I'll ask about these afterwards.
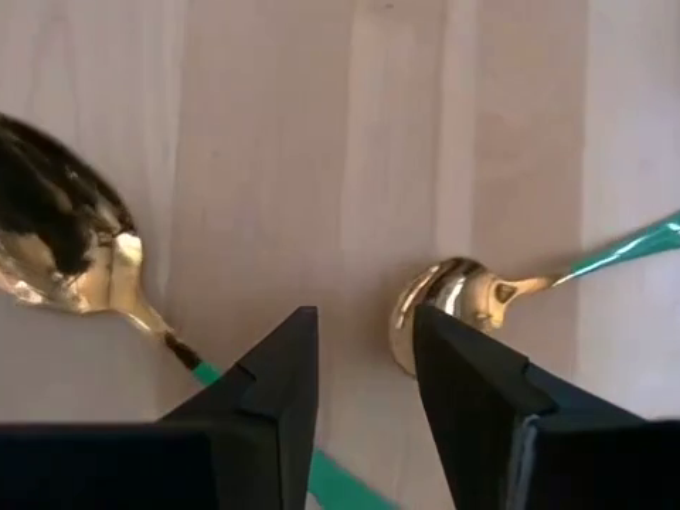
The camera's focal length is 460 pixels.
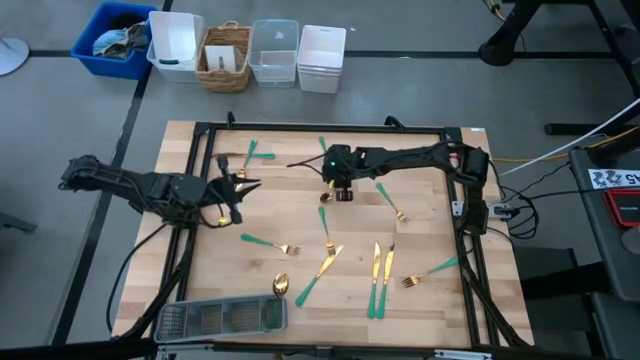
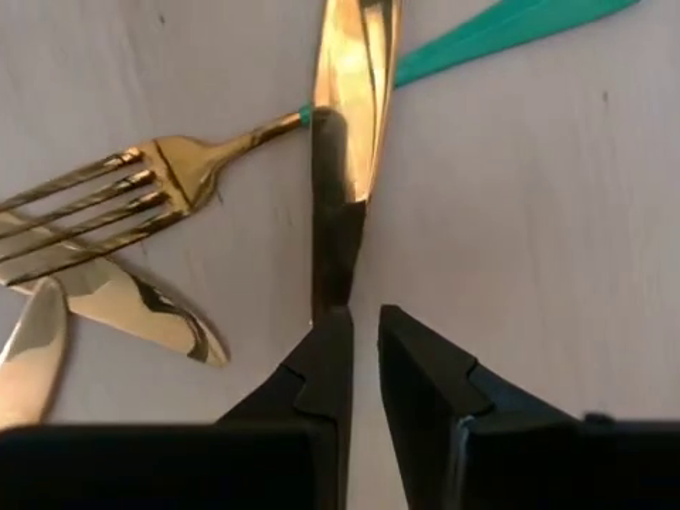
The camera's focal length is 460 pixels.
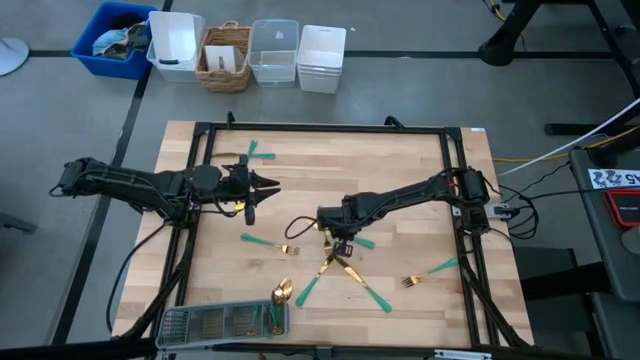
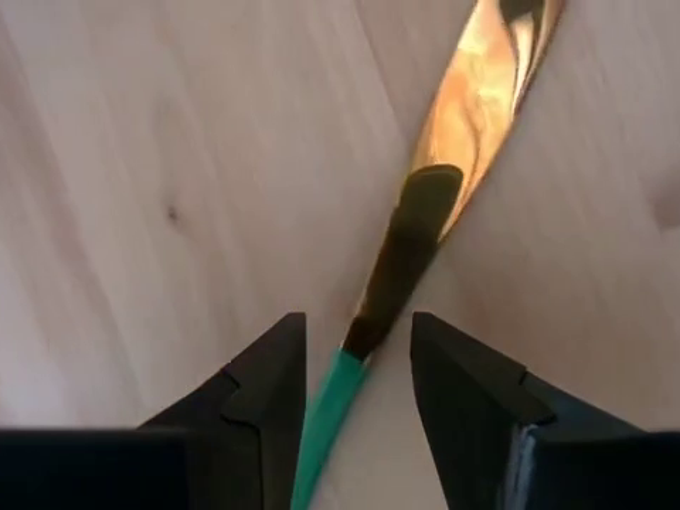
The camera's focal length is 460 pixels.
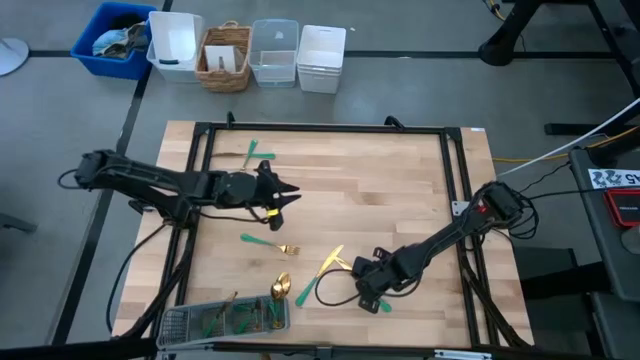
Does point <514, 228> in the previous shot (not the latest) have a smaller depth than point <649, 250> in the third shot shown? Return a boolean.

true

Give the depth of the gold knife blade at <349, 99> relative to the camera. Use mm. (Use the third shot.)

119 mm

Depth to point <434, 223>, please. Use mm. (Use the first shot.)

153 mm

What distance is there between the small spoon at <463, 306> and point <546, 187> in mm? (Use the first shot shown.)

60 mm

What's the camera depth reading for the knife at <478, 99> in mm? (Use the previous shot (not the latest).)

110 mm

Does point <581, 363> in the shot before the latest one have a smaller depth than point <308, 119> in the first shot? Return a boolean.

true

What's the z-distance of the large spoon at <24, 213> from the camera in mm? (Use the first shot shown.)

100 mm

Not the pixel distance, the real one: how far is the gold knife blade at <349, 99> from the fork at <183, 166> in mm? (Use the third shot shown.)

48 mm

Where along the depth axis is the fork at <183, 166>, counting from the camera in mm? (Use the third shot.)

124 mm

